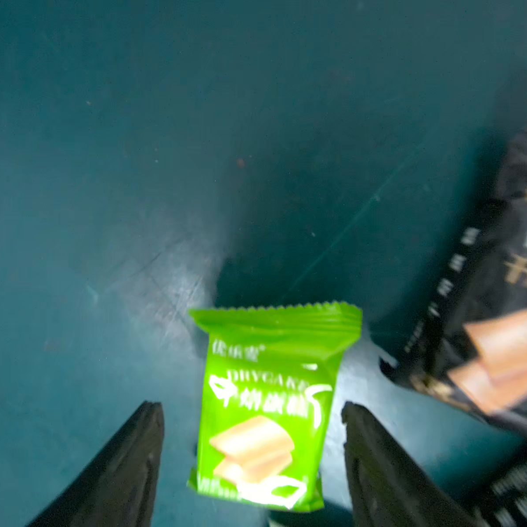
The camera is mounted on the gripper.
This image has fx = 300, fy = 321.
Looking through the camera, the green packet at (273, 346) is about 9 cm away.
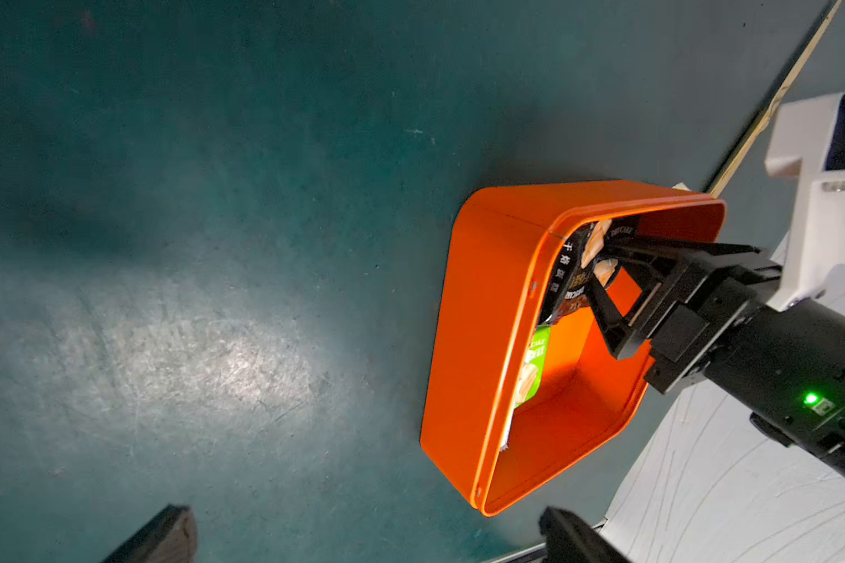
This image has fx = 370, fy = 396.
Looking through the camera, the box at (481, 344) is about 19 cm away.
